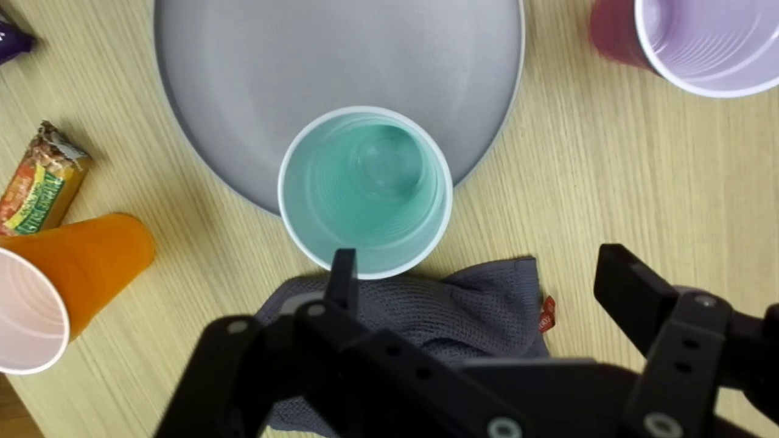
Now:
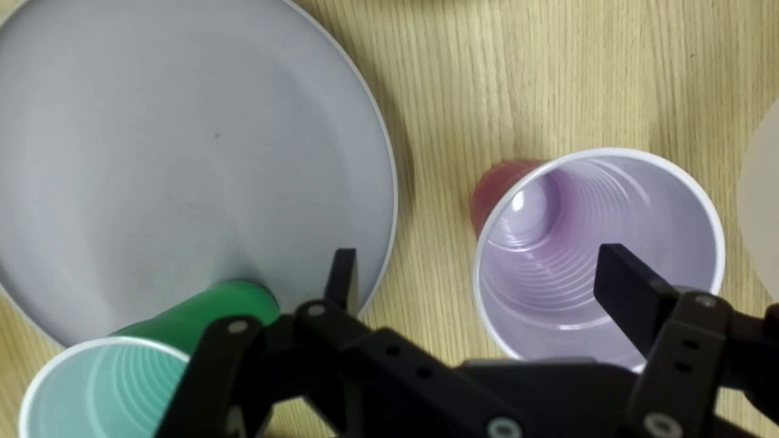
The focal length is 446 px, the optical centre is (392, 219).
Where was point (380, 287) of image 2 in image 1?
[518, 127]
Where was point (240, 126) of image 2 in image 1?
out of view
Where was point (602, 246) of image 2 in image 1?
on the gripper
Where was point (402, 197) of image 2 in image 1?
[534, 38]
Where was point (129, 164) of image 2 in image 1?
[296, 44]
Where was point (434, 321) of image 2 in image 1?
[569, 153]
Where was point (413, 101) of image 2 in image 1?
out of view
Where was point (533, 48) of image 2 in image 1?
out of view
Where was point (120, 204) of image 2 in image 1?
[291, 81]
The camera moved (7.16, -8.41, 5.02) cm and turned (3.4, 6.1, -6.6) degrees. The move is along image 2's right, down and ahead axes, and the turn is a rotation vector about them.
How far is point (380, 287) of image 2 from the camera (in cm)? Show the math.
Same point in image 1: (518, 127)
Lens distortion: small
Corrected for the turn = (518, 127) rotated by (-3.4, -6.1, 6.6) degrees = (475, 168)
Shift in y = 168 − 287 = -119 px
Pixels from centre = 168 − 219 = -51 px
Depth = (focal length × move down − pixels from centre × move ahead) ÷ shift = (446 × (-8.41) − (-51) × 5.02) ÷ (-119) = (-3750.86 − (-256.02)) ÷ (-119) = -3494.84 ÷ (-119) = 29.4 cm
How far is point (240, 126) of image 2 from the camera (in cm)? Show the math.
Same point in image 1: out of view, so can't triangulate
Depth ≈ 26.8 cm
